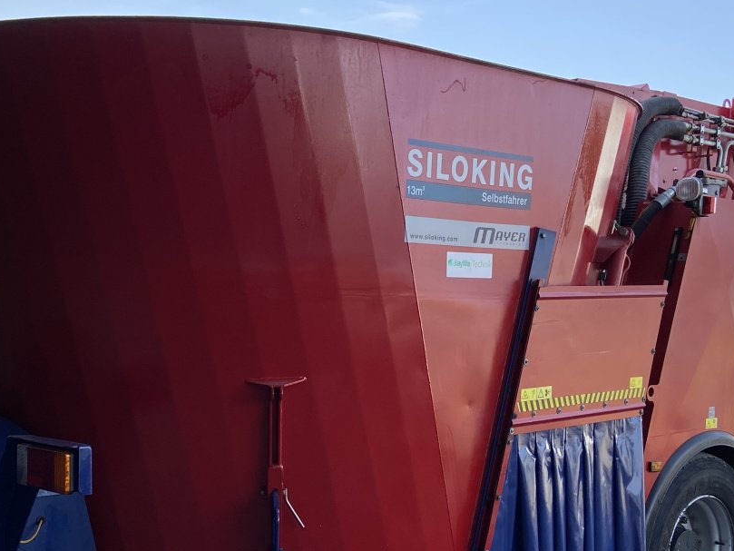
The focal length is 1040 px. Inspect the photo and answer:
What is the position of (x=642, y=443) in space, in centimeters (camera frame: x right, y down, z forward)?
(123, 76, 477)

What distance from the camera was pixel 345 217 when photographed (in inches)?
142

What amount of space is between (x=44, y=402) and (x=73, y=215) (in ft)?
2.29

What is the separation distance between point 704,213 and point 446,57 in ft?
6.06

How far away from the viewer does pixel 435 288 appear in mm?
3807

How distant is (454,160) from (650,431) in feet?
6.04

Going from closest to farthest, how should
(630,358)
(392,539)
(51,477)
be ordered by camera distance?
(51,477), (392,539), (630,358)

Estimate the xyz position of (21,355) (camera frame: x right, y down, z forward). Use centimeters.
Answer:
(-123, 28, 359)

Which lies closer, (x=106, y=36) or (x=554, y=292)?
(x=106, y=36)

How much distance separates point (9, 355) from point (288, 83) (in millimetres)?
1382

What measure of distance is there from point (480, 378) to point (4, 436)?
179cm

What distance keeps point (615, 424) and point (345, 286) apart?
1636mm

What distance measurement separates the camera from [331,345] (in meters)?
3.61

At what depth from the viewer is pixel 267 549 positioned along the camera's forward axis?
3.56 meters

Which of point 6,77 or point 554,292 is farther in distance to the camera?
point 554,292

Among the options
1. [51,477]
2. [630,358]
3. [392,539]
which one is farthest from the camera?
[630,358]

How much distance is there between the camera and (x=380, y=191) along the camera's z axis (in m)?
3.66

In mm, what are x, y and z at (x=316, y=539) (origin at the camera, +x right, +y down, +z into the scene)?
(-179, 940, 3640)

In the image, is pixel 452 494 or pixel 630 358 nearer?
pixel 452 494

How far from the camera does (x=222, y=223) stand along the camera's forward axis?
3.44 metres

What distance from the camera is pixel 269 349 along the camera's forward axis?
3523mm

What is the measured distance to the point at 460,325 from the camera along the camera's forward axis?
3905 mm

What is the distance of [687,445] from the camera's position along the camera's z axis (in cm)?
513
